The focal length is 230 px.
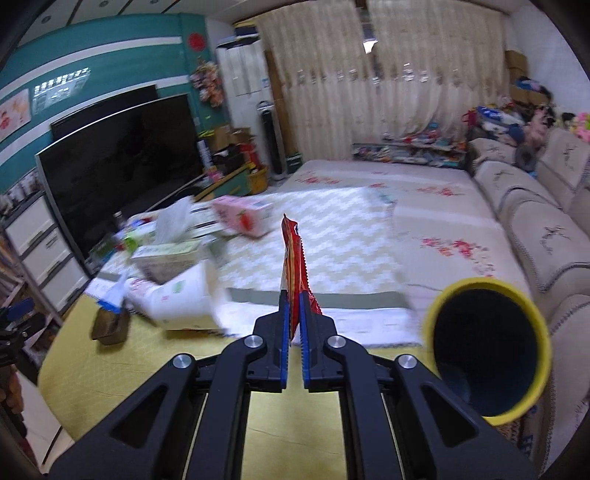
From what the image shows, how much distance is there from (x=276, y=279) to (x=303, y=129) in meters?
2.819

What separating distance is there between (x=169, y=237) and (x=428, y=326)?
1.236 ft

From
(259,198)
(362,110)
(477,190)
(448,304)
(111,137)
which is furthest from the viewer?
(362,110)

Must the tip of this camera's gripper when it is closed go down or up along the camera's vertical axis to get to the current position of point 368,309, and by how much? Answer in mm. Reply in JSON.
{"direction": "down", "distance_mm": 39}

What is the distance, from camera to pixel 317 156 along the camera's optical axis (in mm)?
2829

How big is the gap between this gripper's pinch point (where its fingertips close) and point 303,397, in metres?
0.111

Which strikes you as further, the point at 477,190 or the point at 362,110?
the point at 362,110

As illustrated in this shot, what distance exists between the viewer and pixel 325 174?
2.103 metres

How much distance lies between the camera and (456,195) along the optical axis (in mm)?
1405

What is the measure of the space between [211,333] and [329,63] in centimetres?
292.0

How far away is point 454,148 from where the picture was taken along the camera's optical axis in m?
1.815

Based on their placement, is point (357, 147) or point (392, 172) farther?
point (357, 147)

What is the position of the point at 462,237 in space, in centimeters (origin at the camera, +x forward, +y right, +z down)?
(102.7, 96.8, -2.4)

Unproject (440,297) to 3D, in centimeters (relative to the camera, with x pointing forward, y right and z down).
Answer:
(26.7, 21.1, 8.0)

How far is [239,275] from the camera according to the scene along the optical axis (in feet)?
1.040

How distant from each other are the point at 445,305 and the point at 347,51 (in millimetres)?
2852

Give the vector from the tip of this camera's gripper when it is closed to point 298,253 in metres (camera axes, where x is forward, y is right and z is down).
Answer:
(0.002, 0.002, -0.030)

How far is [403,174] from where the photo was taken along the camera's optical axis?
1.834 metres

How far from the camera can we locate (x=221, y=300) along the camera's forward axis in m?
0.276

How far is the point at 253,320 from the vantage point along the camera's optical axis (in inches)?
9.84

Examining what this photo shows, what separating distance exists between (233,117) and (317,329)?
106.28 inches

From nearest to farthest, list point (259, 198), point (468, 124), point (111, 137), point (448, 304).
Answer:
point (448, 304) → point (259, 198) → point (111, 137) → point (468, 124)

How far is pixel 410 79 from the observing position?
5.950ft

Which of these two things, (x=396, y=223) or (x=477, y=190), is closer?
(x=396, y=223)

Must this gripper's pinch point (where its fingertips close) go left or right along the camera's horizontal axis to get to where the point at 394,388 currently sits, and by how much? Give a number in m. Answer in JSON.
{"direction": "right", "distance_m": 0.033}

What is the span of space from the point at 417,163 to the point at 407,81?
1024mm

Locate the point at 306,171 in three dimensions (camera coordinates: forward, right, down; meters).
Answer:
(2.267, 0.148, -0.729)
